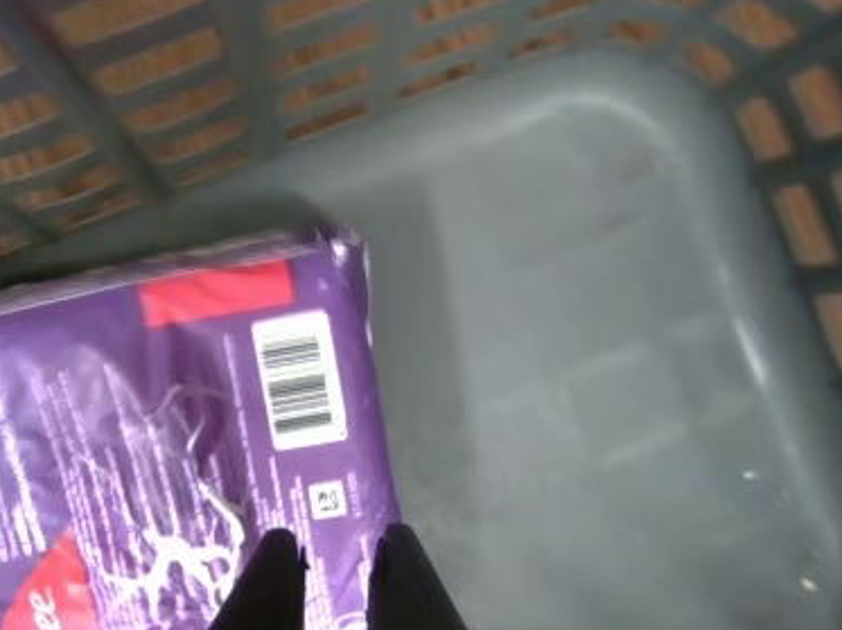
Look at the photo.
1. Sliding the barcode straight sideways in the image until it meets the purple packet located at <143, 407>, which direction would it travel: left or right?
left
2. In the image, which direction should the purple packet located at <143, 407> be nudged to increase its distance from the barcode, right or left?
left
